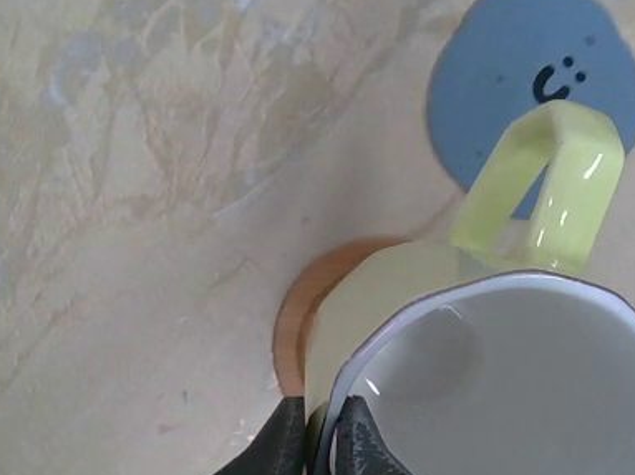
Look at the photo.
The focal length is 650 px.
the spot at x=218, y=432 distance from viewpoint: 27.0 cm
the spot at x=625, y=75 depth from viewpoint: 25.0 cm
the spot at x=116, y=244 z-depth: 27.0 cm
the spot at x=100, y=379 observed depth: 27.3 cm
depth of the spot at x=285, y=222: 26.4 cm
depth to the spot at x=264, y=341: 26.6 cm
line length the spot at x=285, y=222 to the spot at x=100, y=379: 10.3 cm
